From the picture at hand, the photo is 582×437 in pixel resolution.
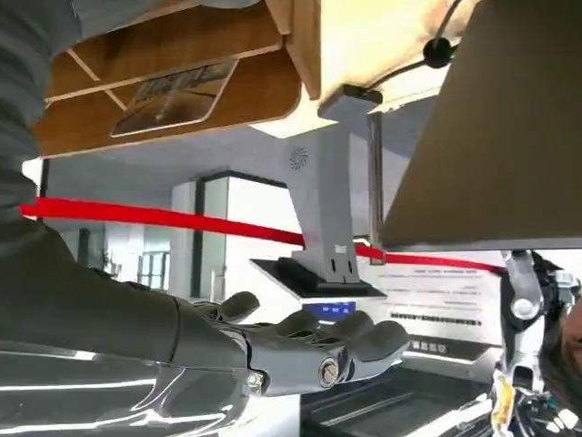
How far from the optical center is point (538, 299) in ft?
4.966

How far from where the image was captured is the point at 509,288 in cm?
170.5

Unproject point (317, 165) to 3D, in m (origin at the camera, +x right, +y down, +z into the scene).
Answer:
(0.101, -0.198, 1.471)

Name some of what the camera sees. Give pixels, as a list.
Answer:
- card (175, 94)

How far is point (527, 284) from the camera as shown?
154.0 cm

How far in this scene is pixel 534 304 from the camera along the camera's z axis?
1.515 m

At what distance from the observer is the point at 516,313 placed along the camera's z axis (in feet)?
5.073

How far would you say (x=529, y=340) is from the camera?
4.981ft

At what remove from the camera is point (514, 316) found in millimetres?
1621

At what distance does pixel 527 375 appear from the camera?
1.530 meters
